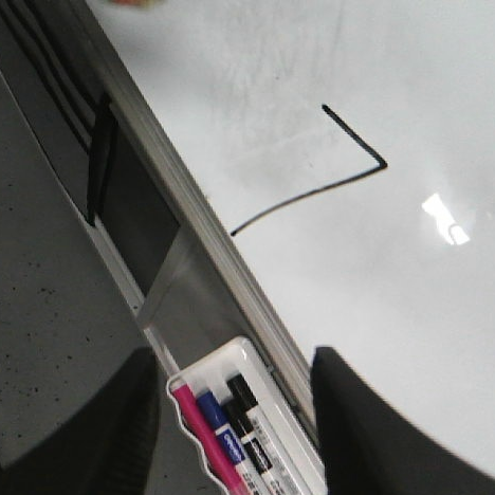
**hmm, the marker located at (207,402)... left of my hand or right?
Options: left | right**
left

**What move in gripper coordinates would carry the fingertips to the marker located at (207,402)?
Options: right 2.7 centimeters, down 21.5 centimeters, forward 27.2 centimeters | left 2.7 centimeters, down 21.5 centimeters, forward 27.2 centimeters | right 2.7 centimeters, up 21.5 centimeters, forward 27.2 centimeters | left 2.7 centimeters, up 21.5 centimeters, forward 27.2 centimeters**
left 2.7 centimeters, down 21.5 centimeters, forward 27.2 centimeters

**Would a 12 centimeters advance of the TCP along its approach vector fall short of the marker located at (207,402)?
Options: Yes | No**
Yes

